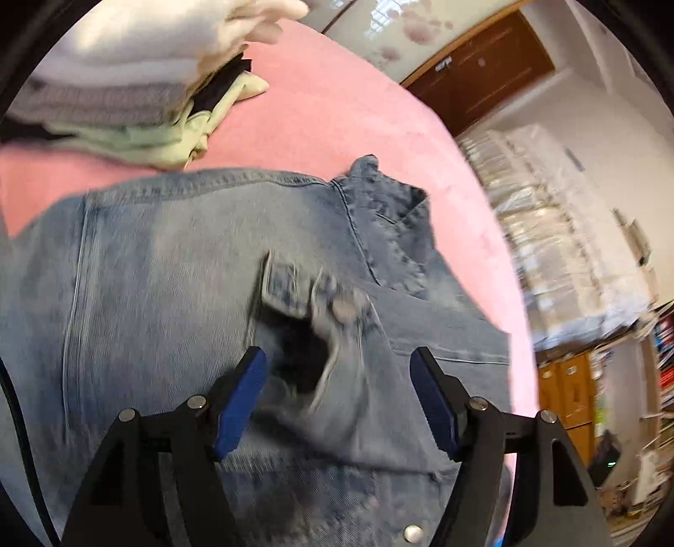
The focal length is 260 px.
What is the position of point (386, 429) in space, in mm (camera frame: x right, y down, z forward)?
(34, 98, 155)

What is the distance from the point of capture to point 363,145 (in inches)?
13.46

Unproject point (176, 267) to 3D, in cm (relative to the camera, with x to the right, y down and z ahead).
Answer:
(-8.3, -0.9, 11.6)

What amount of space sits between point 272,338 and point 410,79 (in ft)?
6.648

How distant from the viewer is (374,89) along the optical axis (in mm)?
578

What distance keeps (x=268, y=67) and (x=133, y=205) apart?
0.357 meters

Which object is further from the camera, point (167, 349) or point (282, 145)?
point (282, 145)

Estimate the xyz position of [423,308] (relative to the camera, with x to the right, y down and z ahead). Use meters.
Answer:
(0.088, 0.023, 0.252)

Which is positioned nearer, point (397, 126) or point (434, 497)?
point (434, 497)

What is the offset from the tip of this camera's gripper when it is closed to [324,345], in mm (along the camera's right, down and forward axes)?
(-6, -1, 11)

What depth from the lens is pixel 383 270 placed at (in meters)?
0.231

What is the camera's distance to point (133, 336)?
0.292 ft

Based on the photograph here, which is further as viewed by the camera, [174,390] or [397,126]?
[397,126]

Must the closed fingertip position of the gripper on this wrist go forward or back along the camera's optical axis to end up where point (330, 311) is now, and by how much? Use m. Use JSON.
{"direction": "forward", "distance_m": 0.022}

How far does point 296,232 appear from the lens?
0.594 feet

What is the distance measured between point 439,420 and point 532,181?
5.395 ft

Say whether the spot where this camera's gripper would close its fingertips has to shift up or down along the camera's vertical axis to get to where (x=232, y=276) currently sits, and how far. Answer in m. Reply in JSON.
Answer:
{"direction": "up", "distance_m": 0.040}

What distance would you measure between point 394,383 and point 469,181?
2.661 feet

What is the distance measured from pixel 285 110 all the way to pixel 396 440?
0.363m

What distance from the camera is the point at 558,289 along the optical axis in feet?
2.797

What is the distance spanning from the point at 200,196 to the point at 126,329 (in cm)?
9.4

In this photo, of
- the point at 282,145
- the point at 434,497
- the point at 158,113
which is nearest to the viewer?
the point at 158,113

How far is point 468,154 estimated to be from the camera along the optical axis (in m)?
1.500

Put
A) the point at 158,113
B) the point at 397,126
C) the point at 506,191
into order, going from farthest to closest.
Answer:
the point at 506,191, the point at 397,126, the point at 158,113

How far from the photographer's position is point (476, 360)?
29.5 centimetres

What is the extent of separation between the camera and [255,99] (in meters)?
0.241

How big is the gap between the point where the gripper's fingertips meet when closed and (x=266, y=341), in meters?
0.038
